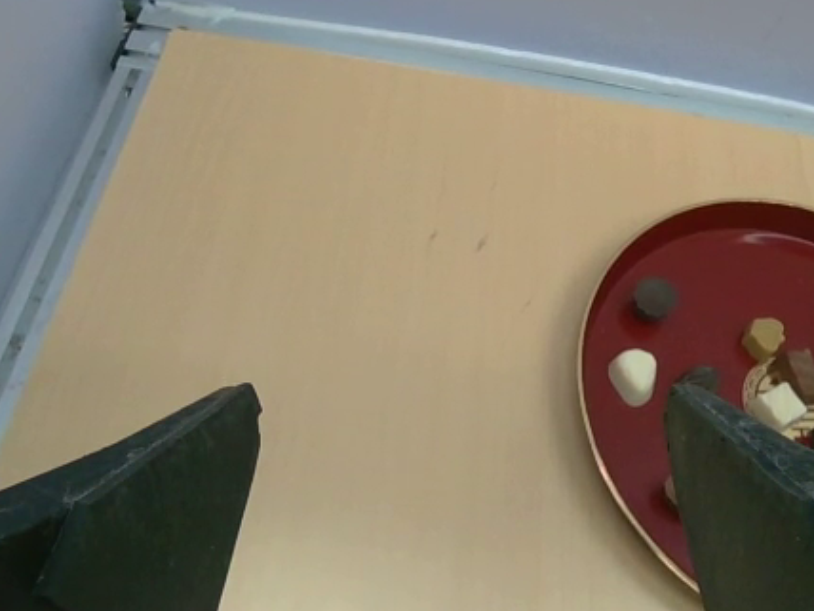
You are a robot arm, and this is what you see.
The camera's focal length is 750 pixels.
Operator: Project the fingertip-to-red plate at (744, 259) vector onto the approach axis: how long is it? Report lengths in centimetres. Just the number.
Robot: 29
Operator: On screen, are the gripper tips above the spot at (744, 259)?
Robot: no
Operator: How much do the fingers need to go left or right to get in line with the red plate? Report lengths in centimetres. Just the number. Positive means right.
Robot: 19
